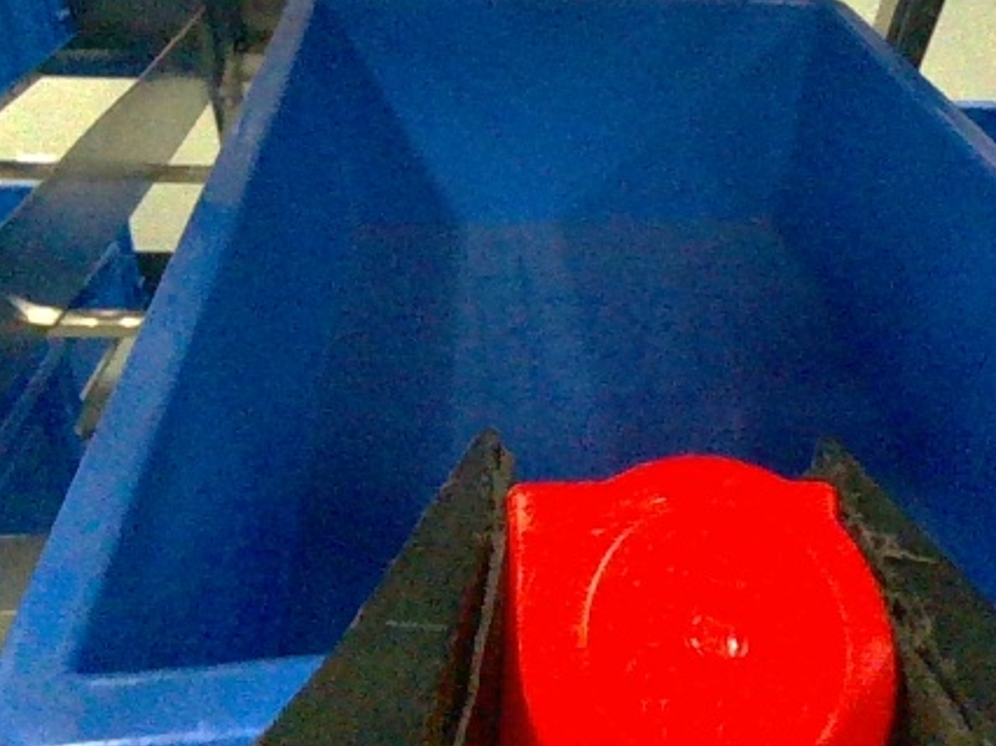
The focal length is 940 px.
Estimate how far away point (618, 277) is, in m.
0.64
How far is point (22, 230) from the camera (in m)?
0.59
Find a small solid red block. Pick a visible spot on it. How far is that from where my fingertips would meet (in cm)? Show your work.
Where the fingertips would meet: at (651, 462), depth ≈ 10.1 cm
Small solid red block: at (702, 634), depth ≈ 6.8 cm
Forward = object depth − fingertip depth = 6.8 − 10.1 = -3.3 cm
Right of the fingertips ≈ 0.1 cm
Down from the fingertips ≈ 0.5 cm
Distance = √(forward² + right² + down²) = √((-3.3)² + 0.1² + 0.5²) = 3.3 cm
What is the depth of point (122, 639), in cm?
22.7
